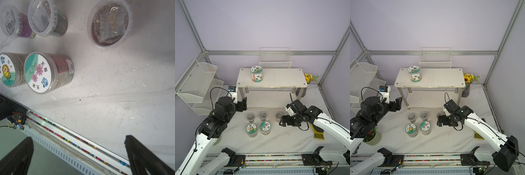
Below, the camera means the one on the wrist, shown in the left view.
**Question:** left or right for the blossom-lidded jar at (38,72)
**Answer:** left

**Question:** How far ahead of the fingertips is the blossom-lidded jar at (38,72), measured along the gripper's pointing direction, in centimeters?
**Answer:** 12.8 centimeters

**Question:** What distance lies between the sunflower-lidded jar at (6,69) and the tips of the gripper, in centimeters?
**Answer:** 25.3 centimeters

